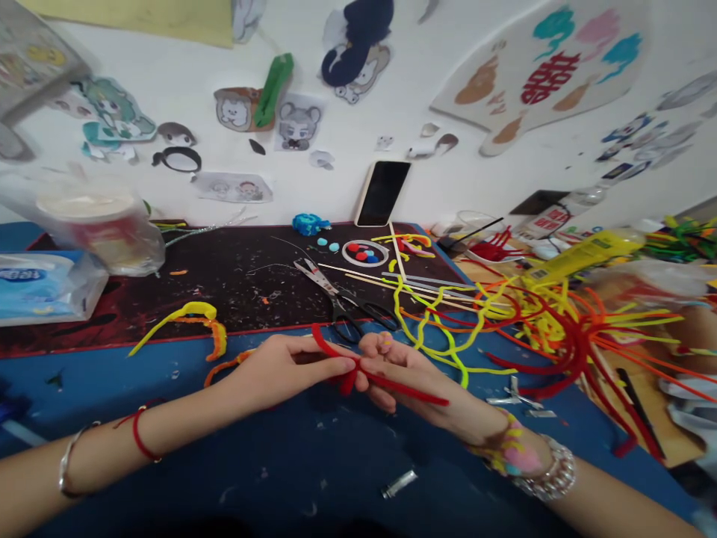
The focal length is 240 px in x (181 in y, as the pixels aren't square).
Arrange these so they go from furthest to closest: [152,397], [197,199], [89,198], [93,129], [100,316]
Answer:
1. [197,199]
2. [93,129]
3. [100,316]
4. [152,397]
5. [89,198]

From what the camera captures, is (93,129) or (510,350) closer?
(93,129)

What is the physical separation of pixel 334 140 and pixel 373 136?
6.5 centimetres

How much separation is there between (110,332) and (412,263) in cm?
48.7

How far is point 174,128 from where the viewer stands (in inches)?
11.09

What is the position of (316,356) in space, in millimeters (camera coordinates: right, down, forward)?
(-42, 117, 232)

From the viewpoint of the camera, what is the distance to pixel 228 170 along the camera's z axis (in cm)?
36.0

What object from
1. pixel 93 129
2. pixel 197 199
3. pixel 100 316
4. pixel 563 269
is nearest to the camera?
pixel 100 316

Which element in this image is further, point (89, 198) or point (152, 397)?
point (152, 397)

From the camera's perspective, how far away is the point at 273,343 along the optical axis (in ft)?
0.637

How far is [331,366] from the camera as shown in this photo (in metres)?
0.197

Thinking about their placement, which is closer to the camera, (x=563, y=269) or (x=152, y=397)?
(x=152, y=397)

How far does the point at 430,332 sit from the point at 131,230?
1.404 feet

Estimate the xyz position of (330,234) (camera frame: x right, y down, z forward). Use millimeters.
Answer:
(-59, -93, 489)

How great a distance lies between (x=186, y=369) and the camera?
216 millimetres

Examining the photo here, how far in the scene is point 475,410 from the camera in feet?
0.758

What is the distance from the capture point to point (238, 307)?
0.957 ft

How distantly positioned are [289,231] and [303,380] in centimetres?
38.0

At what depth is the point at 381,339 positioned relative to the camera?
10.11 inches

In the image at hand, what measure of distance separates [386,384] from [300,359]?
8.1cm

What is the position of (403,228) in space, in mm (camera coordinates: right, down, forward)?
(96, -122, 598)

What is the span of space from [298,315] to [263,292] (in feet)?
0.224

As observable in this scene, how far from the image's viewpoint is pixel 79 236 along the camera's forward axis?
0.188m
